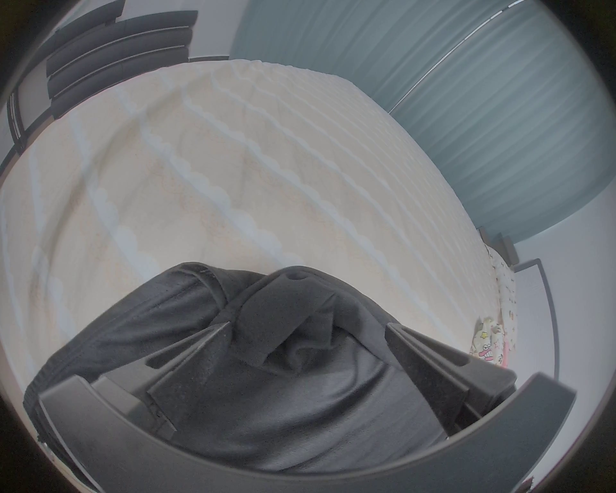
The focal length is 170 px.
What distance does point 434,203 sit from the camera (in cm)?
42.2

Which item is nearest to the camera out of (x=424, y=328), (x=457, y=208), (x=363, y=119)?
(x=424, y=328)

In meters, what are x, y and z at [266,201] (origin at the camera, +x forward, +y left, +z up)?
(0.147, 0.037, 0.041)

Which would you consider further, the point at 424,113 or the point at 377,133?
the point at 424,113

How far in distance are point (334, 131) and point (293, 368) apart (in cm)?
34.9

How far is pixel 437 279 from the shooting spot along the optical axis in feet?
0.834

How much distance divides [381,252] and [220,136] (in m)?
0.234

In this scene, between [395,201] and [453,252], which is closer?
[395,201]

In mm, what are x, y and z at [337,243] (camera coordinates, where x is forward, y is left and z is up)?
(167, -30, 2)

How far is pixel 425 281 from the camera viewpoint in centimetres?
22.9

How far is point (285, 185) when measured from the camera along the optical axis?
0.164m

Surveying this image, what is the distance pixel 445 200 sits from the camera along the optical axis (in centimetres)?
53.1

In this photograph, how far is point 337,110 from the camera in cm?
34.0

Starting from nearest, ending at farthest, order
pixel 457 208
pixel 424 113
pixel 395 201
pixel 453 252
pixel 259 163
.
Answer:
pixel 259 163
pixel 395 201
pixel 453 252
pixel 457 208
pixel 424 113

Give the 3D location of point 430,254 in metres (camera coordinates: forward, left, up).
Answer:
(0.272, -0.234, -0.015)

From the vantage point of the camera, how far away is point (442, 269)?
11.10 inches

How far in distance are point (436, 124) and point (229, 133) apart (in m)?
1.425

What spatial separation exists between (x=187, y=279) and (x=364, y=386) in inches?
6.26

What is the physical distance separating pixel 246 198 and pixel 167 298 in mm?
99

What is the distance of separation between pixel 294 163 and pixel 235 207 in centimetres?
9.5

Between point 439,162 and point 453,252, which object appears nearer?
point 453,252

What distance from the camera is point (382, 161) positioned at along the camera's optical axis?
320mm

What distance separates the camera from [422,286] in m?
0.219
